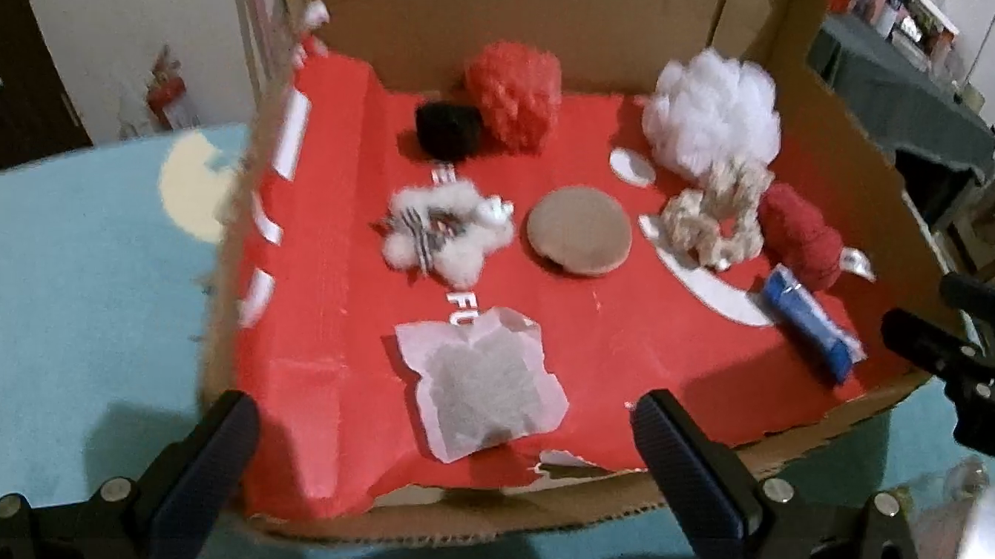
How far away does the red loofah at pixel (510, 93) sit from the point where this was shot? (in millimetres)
Around 225 mm.

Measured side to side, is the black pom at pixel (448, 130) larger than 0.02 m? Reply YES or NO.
YES.

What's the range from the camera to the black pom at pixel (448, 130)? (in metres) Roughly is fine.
Around 0.23 m.

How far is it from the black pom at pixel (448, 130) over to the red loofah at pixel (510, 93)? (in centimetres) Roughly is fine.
Around 4 cm.

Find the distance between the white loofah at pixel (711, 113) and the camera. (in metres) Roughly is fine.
Around 0.22 m.

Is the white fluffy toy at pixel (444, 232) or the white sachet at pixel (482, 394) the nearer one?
The white sachet.

